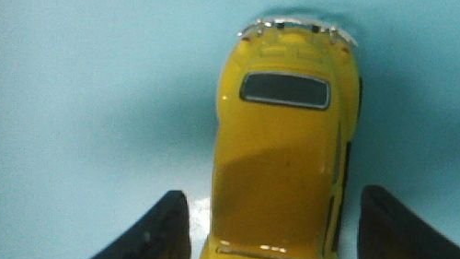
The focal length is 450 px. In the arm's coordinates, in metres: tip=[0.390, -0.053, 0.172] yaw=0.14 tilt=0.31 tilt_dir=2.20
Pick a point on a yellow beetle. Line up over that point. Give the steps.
Yellow beetle: pixel (284, 223)
Going straight down, the gripper lands at: (274, 226)
Error right in the image ≈ 0.003 m
Error up in the image ≈ 0.002 m
Image right, in the arm's axes = (cos(yaw), sin(yaw)) = (cos(0.14), sin(0.14)) = (0.990, 0.140)
Image up, in the arm's axes = (-sin(yaw), cos(yaw)) = (-0.140, 0.990)
Move = error right × image right + error up × image up = 0.003 × (0.990, 0.140) + 0.002 × (-0.140, 0.990) = (0.003, 0.002) m
New position = tip + move = (0.390, -0.053) + (0.003, 0.002) = (0.393, -0.051) m
Distance to move = √(0.003² + 0.002²) = 0.004 m
Lined up to begin with (within 0.02 m)? 0.004 < 0.02, so yes
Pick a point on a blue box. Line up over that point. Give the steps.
Blue box: pixel (86, 50)
Going straight down, the gripper lands at: (274, 226)
Error right in the image ≈ -0.077 m
Error up in the image ≈ 0.049 m
Image right, in the arm's axes = (cos(yaw), sin(yaw)) = (cos(0.14), sin(0.14)) = (0.990, 0.140)
Image up, in the arm's axes = (-sin(yaw), cos(yaw)) = (-0.140, 0.990)
Move = error right × image right + error up × image up = -0.077 × (0.990, 0.140) + 0.049 × (-0.140, 0.990) = (-0.083, 0.038) m
New position = tip + move = (0.390, -0.053) + (-0.083, 0.038) = (0.307, -0.015) m
Distance to move = √((-0.083)² + 0.038²) = 0.091 m
Lined up to begin with (within 0.02 m)? 0.091 ≥ 0.02, so no
